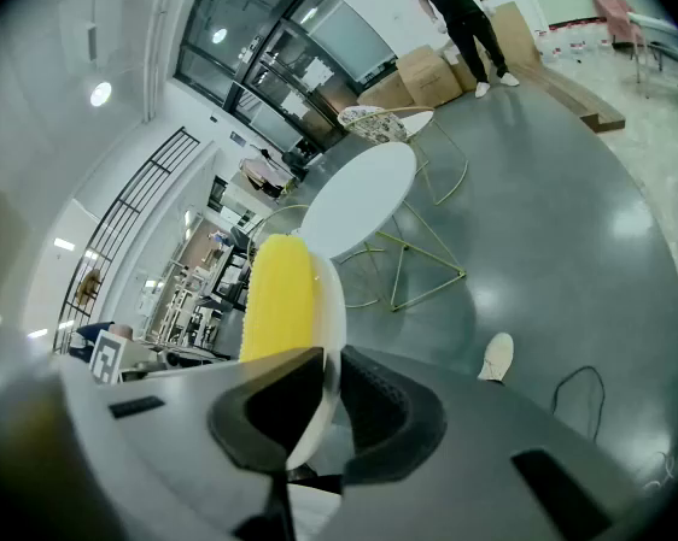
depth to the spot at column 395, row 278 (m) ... 1.08
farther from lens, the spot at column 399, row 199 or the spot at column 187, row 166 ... spot at column 187, row 166
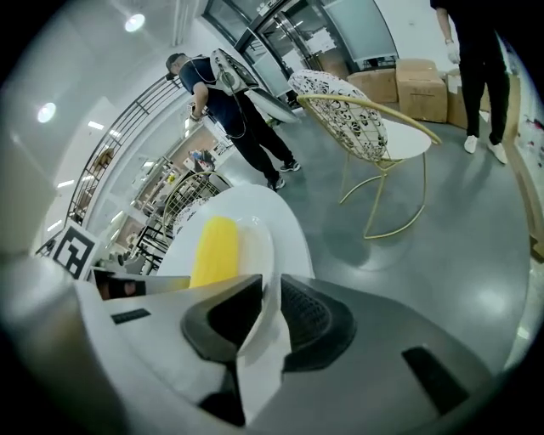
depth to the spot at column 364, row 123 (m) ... 0.23
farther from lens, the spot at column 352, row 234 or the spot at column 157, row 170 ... spot at column 157, row 170
